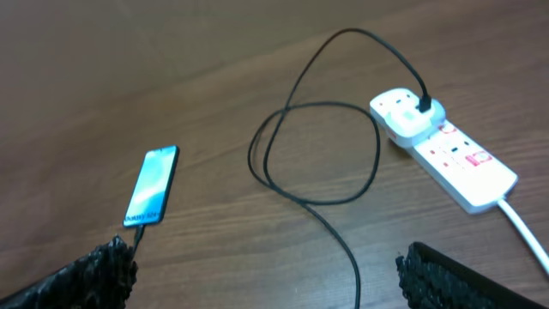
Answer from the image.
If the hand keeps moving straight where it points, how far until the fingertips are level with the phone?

~34.2 cm

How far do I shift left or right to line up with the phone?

21.5 cm left

